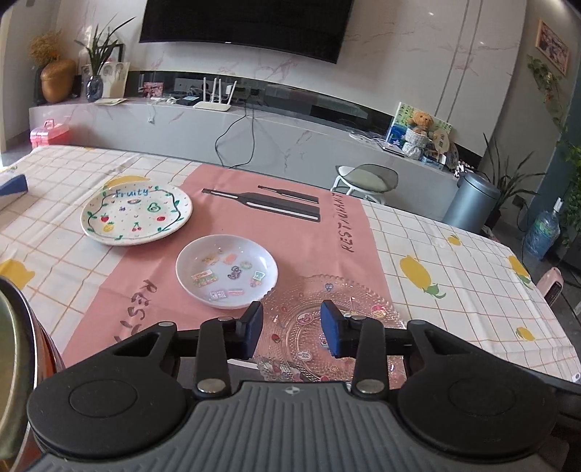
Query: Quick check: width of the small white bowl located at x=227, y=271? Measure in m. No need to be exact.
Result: ~0.10 m
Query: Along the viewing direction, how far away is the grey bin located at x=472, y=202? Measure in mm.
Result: ~1211 mm
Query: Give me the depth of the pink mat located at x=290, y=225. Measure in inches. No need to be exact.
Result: ~14 in
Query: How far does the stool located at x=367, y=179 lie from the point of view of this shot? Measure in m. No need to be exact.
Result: ~1.12 m
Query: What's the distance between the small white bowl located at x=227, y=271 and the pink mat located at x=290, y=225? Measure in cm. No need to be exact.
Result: ~12 cm
